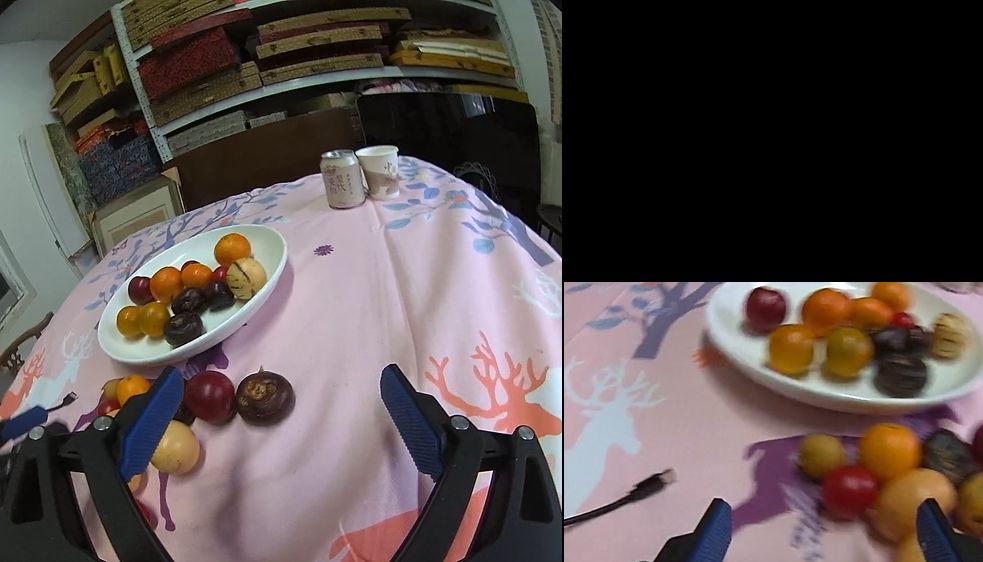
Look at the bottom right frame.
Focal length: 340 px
the red tomato at (849, 491) depth estimate: 17.0 centimeters
the red tomato at (849, 491)_width: 3.0 centimeters
distance between the red tomato at (849, 491) and the red plum at (765, 307): 17.6 centimeters
camera range to the red plum at (765, 307): 27.1 centimeters
